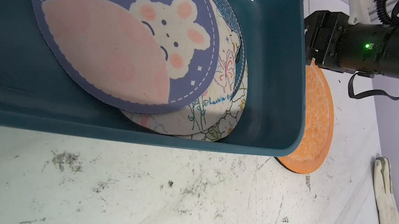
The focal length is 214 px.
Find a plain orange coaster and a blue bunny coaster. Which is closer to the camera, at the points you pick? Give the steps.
Plain orange coaster: pixel (318, 114), depth ≈ 40.6 cm
Blue bunny coaster: pixel (126, 49), depth ≈ 19.9 cm
Depths: 19.9 < 40.6
Closer to the camera: blue bunny coaster
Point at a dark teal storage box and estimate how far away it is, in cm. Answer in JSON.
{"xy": [275, 49], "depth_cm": 31.1}
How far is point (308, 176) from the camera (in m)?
0.379
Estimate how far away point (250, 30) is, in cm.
31.9
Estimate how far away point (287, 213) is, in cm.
33.6
